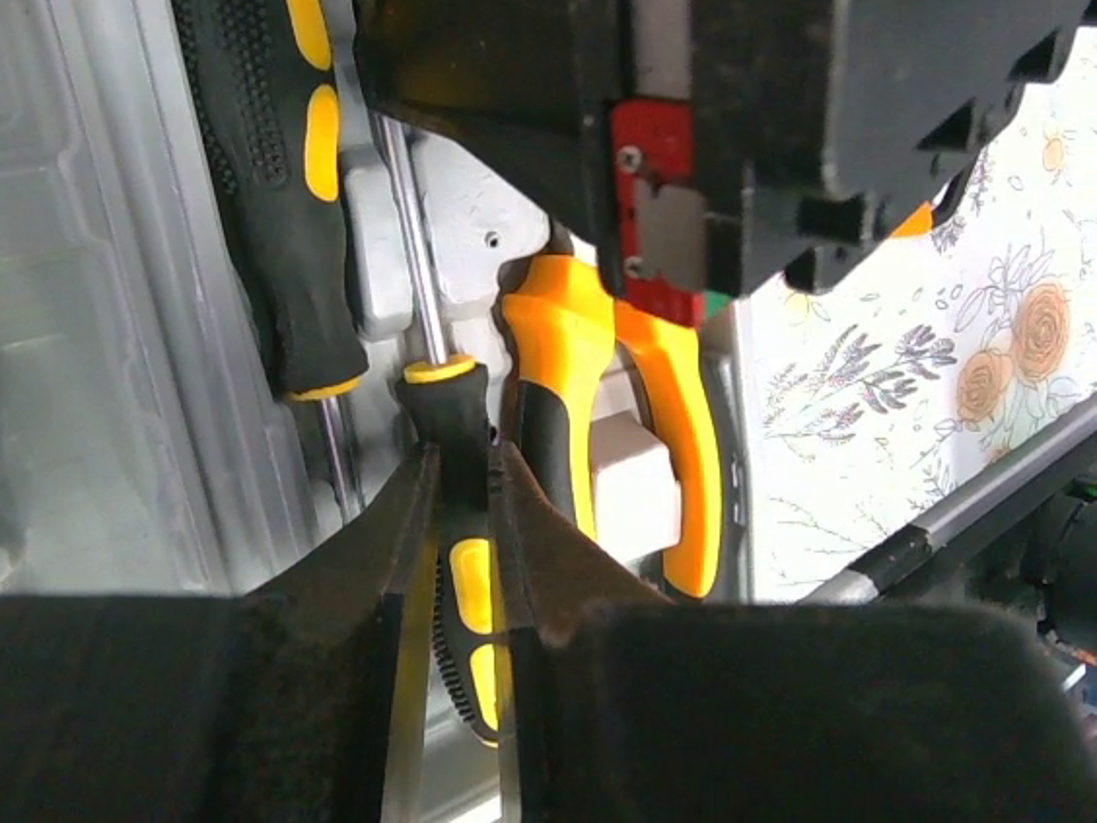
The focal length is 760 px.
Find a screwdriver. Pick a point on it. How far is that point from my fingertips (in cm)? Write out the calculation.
Where the fingertips would meet: pixel (459, 460), depth ≈ 14.9 cm
Screwdriver: pixel (251, 26), depth ≈ 11.5 cm
Ahead = object depth - fingertip depth = 11.5 - 14.9 = -3.4 cm
Right of the fingertips ≈ -3.1 cm
Down from the fingertips ≈ -7.0 cm
Straight-line distance = √(ahead² + right² + down²) = √((-3.4)² + (-3.1)² + (-7.0)²) = 8.4 cm
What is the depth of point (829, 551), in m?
0.242
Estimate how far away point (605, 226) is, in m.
0.062
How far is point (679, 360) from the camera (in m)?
0.169
